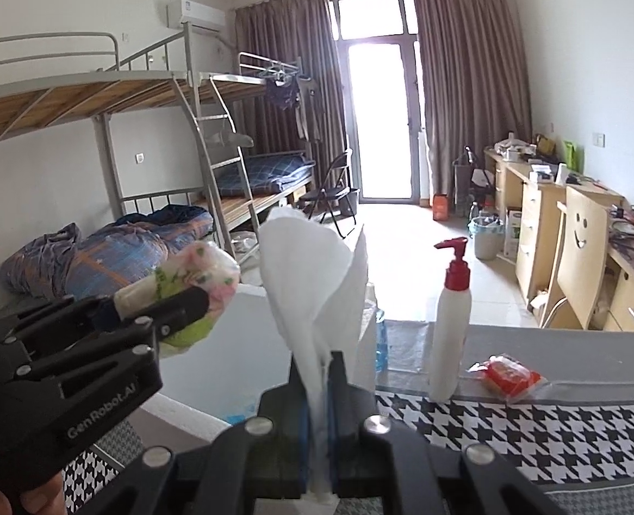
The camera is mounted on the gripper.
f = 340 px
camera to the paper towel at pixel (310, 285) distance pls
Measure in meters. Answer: 0.134 m
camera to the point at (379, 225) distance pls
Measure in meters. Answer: 3.259 m
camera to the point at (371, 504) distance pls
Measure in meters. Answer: 0.248 m
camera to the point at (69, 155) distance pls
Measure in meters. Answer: 1.846 m
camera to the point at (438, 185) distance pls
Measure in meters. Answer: 3.440 m
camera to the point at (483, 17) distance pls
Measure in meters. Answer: 2.552 m
